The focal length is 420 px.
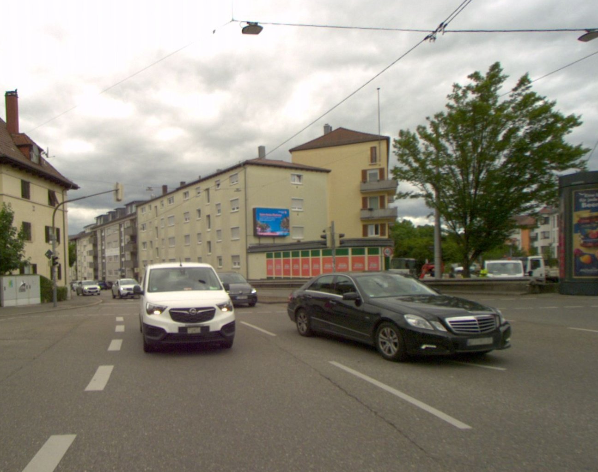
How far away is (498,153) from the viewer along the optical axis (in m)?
26.2

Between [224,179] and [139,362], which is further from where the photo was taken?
[224,179]

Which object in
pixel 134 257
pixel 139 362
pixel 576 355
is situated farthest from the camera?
pixel 134 257

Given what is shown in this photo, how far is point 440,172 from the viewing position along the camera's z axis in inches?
897

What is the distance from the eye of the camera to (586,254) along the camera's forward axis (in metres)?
19.6

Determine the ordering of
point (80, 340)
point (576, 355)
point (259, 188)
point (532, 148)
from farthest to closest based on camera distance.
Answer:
point (259, 188) → point (532, 148) → point (80, 340) → point (576, 355)

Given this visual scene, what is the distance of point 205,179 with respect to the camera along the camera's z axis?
1908 inches

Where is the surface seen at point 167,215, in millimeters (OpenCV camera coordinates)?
(-18478, -3063, 56527)

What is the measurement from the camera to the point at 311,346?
8858 millimetres

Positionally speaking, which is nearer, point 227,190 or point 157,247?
point 227,190

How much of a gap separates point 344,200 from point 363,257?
16133 millimetres

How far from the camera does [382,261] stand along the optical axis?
34.1 meters

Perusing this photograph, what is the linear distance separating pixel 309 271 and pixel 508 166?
53.4 ft

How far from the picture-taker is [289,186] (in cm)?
4539

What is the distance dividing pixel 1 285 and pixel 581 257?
26595mm

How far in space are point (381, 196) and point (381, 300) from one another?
4061cm

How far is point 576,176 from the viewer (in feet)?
65.5

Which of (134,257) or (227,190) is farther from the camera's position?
(134,257)

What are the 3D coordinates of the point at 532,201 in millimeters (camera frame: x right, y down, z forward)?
(11249, -1602, 25474)

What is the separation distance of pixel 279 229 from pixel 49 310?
89.0 feet

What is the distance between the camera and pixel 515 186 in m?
23.0

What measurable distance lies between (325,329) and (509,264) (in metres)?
25.6

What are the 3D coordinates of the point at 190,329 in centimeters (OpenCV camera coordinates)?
(-214, 182, 786)
